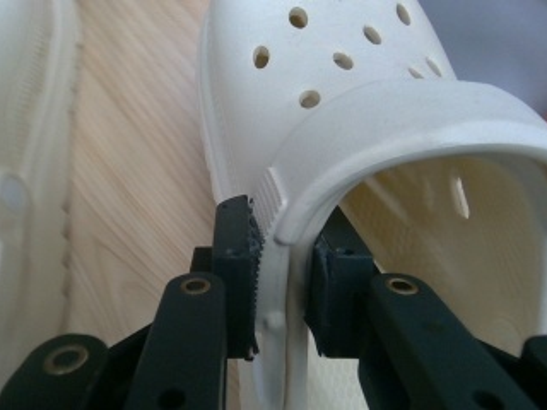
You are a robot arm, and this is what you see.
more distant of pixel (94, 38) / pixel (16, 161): pixel (94, 38)
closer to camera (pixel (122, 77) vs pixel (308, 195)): pixel (308, 195)
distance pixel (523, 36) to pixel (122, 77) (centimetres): 25.0
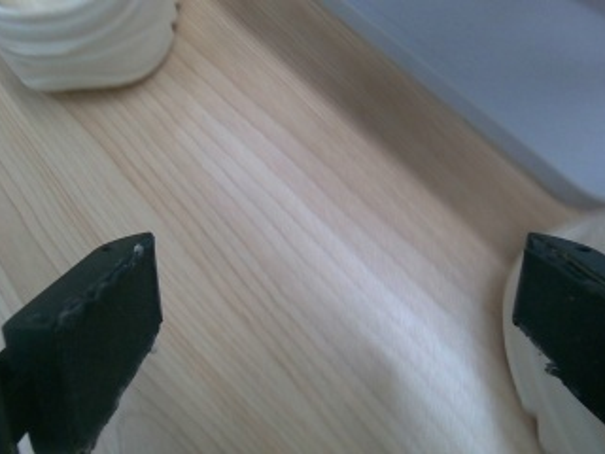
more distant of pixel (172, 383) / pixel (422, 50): pixel (422, 50)
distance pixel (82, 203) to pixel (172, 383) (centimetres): 9.6
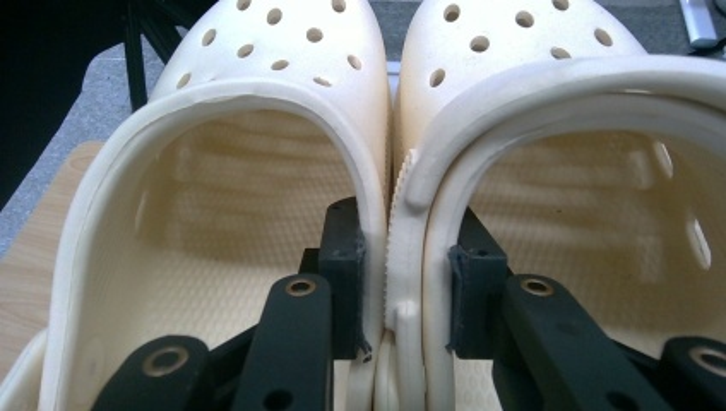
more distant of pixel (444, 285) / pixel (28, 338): pixel (28, 338)
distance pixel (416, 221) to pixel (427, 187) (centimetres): 0.8
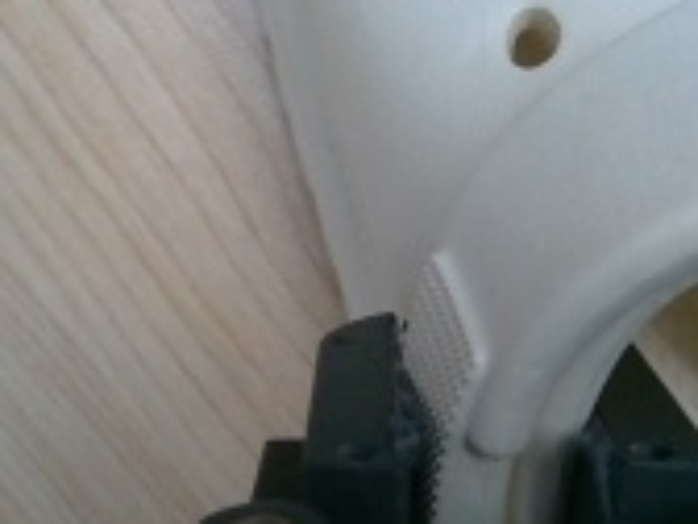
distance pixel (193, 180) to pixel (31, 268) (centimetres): 3.5
